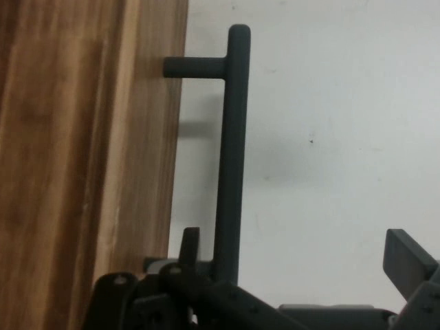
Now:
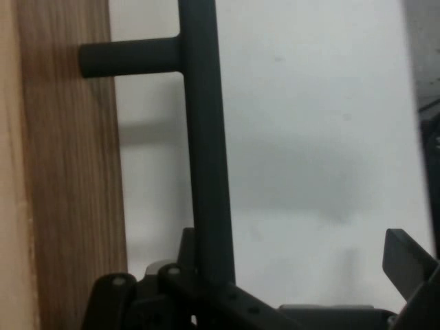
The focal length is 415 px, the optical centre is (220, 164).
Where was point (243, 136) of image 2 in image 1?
out of view
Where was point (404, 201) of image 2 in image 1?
out of view
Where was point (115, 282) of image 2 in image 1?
on the gripper
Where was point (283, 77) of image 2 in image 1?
out of view
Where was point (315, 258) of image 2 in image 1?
out of view
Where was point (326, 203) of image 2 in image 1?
out of view
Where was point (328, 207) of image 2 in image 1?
out of view
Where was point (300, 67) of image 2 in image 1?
out of view
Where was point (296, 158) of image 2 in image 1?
out of view
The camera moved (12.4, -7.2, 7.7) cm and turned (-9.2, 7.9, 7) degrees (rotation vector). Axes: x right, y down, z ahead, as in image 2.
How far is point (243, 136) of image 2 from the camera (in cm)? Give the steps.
In image 1: out of view, so can't triangulate
Depth ≈ 24.2 cm
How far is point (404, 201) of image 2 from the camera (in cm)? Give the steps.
In image 1: out of view, so can't triangulate
Depth ≈ 23.9 cm
